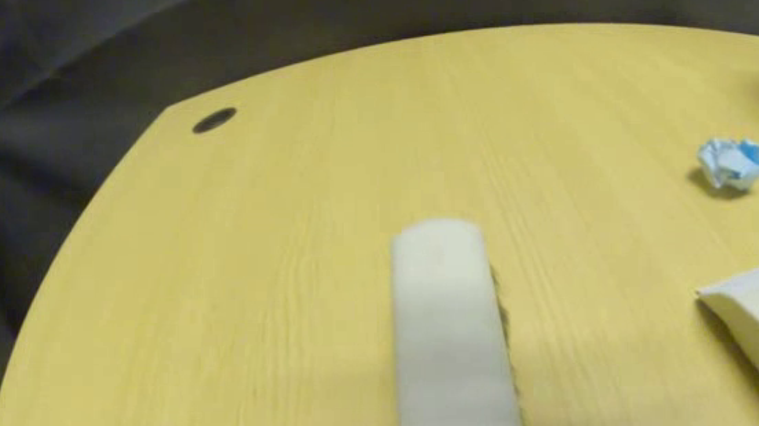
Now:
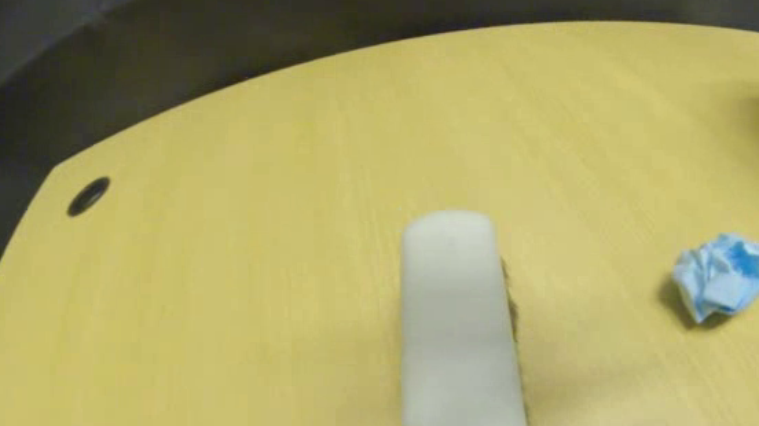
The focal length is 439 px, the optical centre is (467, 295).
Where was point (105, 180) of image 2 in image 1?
[229, 111]
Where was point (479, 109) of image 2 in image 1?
[556, 73]
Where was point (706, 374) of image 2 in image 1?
[725, 225]
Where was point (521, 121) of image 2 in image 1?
[588, 82]
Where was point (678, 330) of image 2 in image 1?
[704, 198]
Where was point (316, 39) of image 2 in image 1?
[420, 21]
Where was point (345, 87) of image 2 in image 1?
[448, 56]
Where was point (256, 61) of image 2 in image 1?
[367, 34]
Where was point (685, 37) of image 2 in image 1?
[720, 39]
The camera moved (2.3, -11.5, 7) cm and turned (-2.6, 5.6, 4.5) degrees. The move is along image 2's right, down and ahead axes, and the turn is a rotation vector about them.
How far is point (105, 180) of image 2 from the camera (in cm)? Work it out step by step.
In image 1: (229, 111)
Lens distortion: too large to triangulate
Depth ≈ 32.8 cm
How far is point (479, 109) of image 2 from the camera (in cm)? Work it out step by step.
In image 1: (556, 73)
Lens distortion: too large to triangulate
Depth ≈ 31.2 cm
